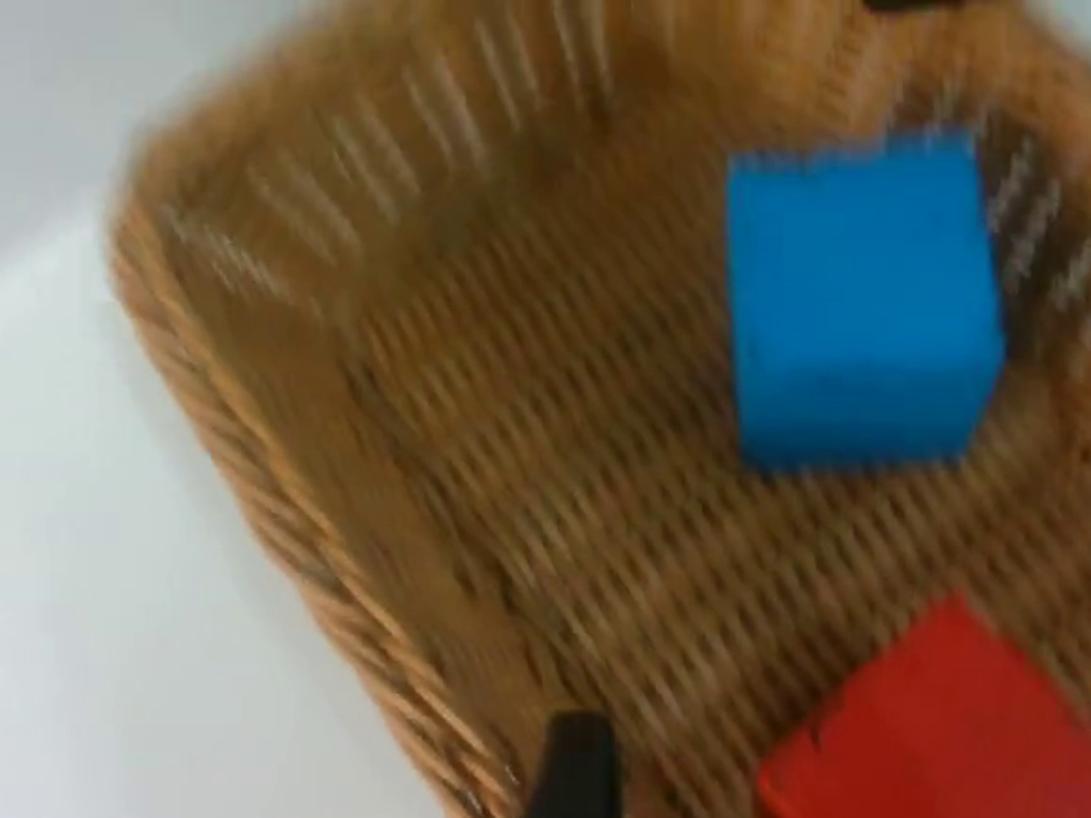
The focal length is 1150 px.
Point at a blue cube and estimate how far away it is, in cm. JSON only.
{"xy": [865, 310], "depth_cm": 23.3}
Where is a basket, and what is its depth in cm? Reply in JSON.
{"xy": [423, 264], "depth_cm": 31.9}
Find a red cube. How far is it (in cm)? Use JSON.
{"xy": [946, 783], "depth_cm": 20.4}
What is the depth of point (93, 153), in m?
0.354
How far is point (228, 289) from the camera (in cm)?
28.3
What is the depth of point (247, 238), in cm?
29.2
